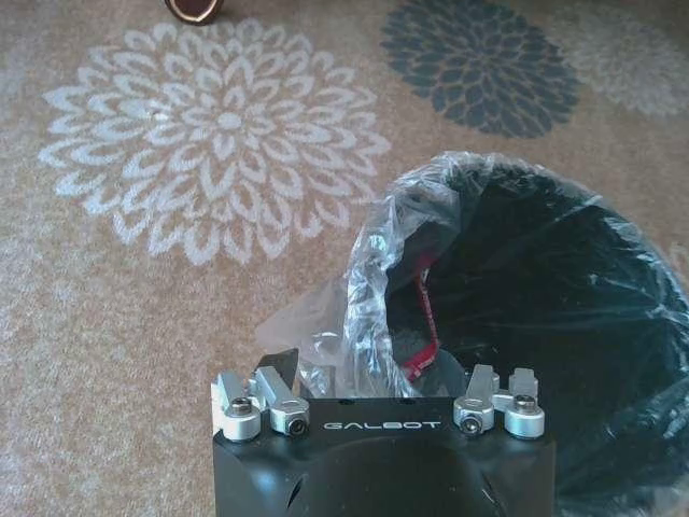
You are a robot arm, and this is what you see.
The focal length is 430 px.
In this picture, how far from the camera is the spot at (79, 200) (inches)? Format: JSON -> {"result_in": 19.1}
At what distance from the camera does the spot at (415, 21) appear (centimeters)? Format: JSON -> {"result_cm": 76.2}
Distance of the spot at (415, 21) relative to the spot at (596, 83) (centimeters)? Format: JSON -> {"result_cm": 36.0}
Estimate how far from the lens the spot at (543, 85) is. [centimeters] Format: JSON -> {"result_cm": 75.2}
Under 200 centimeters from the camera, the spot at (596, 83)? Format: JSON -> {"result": true}
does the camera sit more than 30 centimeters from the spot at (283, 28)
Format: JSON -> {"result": true}
